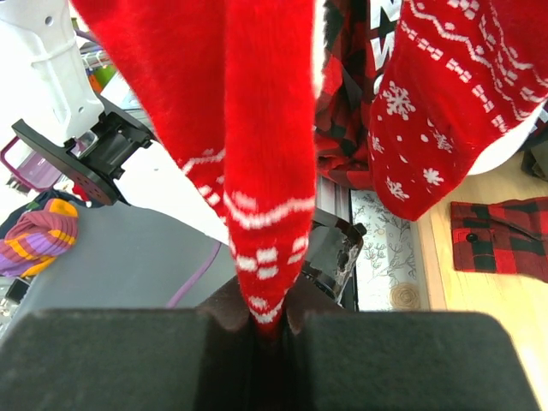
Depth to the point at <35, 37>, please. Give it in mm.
243 mm
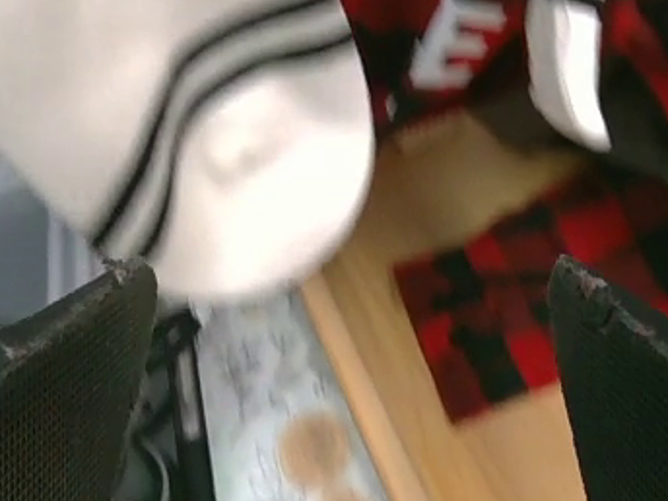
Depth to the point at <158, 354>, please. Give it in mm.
447 mm
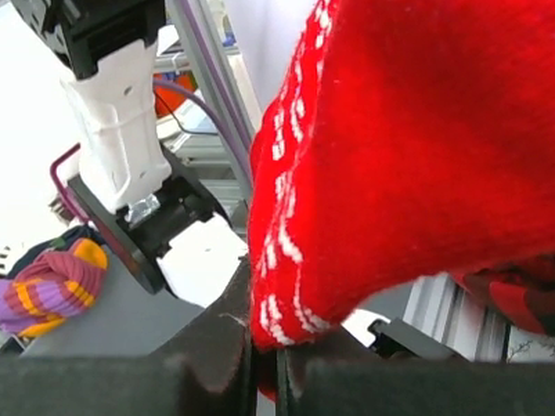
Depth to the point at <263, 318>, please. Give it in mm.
87 mm
